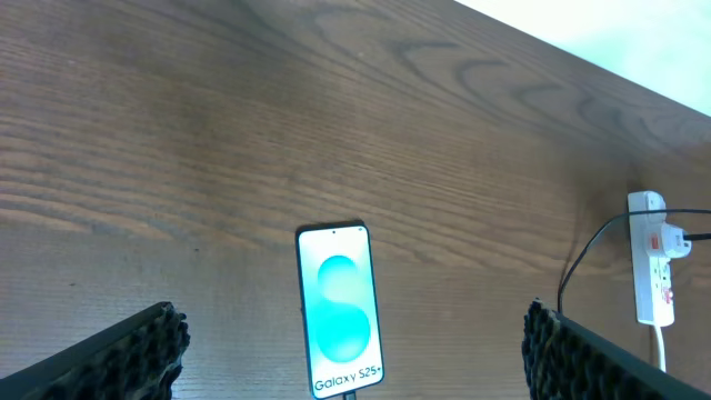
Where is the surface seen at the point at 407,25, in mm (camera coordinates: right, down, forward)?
(60, -215, 441)

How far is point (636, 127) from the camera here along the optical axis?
0.62 m

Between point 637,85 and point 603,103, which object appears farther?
point 637,85

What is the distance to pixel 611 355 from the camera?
69 millimetres

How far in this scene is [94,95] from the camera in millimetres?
295

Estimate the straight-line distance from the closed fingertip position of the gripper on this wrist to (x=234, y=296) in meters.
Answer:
0.25

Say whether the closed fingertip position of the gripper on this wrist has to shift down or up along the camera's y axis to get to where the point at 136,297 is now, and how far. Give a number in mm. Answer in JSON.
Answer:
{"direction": "down", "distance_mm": 44}

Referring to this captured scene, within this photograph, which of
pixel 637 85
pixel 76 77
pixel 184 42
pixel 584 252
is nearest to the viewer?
pixel 76 77

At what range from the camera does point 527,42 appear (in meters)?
0.53

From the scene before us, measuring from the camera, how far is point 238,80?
34.6cm

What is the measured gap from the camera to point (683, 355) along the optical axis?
58.3cm

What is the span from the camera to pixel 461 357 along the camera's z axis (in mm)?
407

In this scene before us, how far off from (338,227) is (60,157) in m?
0.24

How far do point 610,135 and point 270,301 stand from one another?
0.59 m

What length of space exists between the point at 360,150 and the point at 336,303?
161 millimetres

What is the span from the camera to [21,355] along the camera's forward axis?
10.01 inches

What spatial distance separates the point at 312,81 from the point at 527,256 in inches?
13.62

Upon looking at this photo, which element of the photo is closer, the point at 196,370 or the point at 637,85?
the point at 196,370

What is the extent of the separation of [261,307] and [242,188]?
0.360 ft

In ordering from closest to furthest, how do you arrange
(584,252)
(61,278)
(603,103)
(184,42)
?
(61,278) → (184,42) → (584,252) → (603,103)

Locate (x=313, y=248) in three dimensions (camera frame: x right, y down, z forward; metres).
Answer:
(-0.043, 0.046, 0.346)

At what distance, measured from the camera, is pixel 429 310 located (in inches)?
15.69

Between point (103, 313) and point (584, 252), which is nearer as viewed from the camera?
point (103, 313)

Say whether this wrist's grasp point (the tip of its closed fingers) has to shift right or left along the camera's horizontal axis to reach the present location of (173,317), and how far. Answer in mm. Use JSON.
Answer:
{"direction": "left", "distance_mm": 49}

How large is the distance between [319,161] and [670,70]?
0.64 meters

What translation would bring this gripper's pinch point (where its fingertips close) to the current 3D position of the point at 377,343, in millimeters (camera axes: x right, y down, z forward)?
(20, 109, 263)

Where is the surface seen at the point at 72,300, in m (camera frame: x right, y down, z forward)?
(-0.216, 0.076, 0.270)
